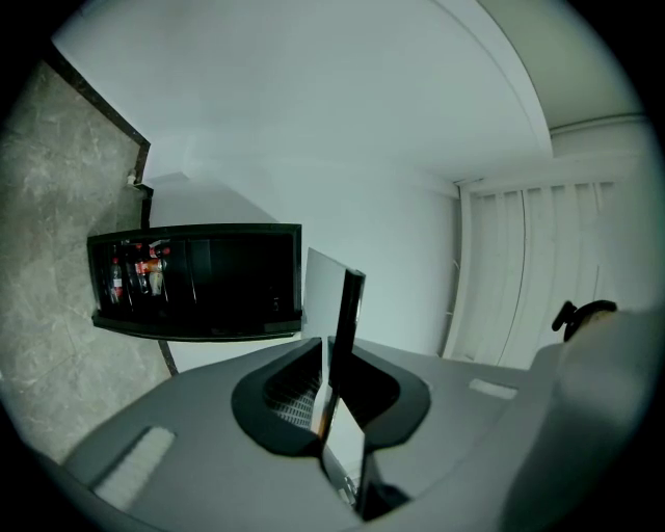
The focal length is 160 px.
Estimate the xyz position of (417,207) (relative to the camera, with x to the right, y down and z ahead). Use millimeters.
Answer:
(765, -514, 1266)

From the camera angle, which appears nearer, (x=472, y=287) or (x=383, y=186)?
(x=383, y=186)

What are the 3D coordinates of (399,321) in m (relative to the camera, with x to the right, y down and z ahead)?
(0.623, 0.531, 1.338)

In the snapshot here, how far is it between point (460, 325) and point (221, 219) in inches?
96.66

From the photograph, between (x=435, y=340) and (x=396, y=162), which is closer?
(x=396, y=162)

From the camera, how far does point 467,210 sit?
1360 mm

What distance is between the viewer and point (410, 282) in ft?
4.36

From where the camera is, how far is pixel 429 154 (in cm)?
94.1

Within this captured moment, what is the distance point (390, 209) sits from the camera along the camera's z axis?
1.17 m

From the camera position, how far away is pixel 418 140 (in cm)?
81.1

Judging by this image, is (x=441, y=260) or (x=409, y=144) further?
(x=441, y=260)

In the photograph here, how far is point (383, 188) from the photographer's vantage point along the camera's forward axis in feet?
3.70

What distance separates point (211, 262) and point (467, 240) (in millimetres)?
2215

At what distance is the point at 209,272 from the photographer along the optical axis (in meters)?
0.69

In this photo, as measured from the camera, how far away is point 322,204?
3.250 feet

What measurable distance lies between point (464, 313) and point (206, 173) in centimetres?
264.9

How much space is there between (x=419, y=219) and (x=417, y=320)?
988 millimetres
